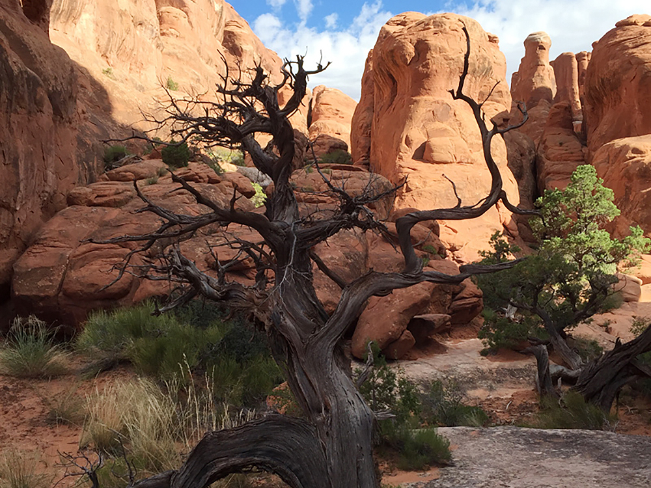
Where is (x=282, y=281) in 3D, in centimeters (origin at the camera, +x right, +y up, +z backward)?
(-35, -31, -402)

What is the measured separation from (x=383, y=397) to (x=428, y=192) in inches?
622

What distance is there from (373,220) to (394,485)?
265cm

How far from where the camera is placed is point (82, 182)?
1368 cm

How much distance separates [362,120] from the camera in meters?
29.2

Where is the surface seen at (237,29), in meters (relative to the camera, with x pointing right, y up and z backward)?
(-8.32, 20.38, -46.09)

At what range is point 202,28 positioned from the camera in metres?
38.8

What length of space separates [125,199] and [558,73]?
45.3 metres

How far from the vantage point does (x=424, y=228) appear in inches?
642

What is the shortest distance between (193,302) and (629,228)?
1803 cm

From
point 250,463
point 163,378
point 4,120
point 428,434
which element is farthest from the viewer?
point 4,120

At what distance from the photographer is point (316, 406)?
13.0 ft

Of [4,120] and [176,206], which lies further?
[176,206]

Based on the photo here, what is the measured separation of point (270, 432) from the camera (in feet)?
12.9

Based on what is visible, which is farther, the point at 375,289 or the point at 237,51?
the point at 237,51

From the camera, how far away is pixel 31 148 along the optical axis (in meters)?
10.8

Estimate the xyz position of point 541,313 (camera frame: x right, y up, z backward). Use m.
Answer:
(4.68, -1.52, -10.53)

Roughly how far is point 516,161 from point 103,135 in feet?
71.1

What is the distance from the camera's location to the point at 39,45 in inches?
462

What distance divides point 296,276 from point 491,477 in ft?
8.87

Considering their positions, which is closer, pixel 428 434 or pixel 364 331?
pixel 428 434

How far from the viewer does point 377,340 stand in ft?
36.7

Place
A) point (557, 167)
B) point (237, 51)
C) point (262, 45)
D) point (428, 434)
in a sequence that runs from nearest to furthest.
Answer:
1. point (428, 434)
2. point (557, 167)
3. point (237, 51)
4. point (262, 45)
